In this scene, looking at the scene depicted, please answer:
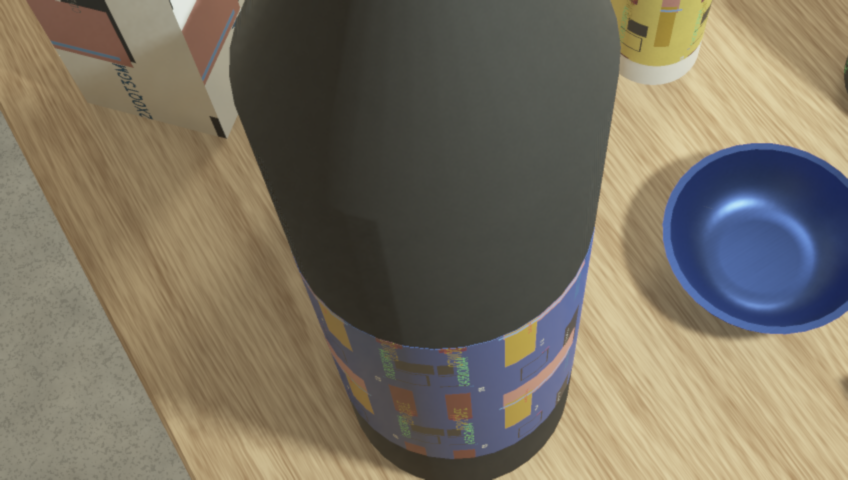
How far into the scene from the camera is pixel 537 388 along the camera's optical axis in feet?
1.256

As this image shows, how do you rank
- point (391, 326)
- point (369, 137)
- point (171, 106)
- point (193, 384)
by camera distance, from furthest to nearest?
point (171, 106), point (193, 384), point (391, 326), point (369, 137)

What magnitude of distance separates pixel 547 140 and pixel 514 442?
19.9 cm

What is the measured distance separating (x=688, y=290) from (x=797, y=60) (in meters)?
0.136

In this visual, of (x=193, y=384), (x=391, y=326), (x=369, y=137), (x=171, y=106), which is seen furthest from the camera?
(x=171, y=106)

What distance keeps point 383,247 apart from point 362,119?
0.121 ft

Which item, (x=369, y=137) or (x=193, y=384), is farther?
(x=193, y=384)

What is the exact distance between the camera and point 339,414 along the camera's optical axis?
0.475 metres

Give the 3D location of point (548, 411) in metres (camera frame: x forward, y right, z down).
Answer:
(0.423, 0.044, 0.061)

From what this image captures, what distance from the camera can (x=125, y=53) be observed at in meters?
0.487

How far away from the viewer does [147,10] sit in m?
0.450

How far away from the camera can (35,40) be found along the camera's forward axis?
56.1cm

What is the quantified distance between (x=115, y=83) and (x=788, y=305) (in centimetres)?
29.7

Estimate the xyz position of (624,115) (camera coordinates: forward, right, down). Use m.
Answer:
(0.524, 0.088, -0.055)

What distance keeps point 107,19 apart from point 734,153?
25.6cm

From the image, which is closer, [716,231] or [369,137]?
[369,137]

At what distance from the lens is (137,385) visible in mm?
1437

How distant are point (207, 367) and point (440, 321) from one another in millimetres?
209

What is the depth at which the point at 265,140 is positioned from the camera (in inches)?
10.07

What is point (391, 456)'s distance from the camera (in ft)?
1.488

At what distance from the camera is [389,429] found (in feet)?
1.352

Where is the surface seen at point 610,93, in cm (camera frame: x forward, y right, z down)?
(25.9, 4.0, -3.2)

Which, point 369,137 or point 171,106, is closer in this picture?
point 369,137
